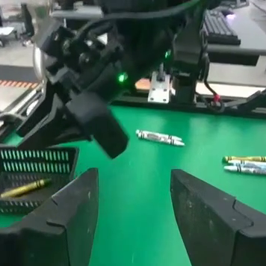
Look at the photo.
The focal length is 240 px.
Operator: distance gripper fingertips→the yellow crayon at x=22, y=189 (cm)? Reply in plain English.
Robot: Distance from the fingertips to the yellow crayon at x=22, y=189: 32.1 cm.
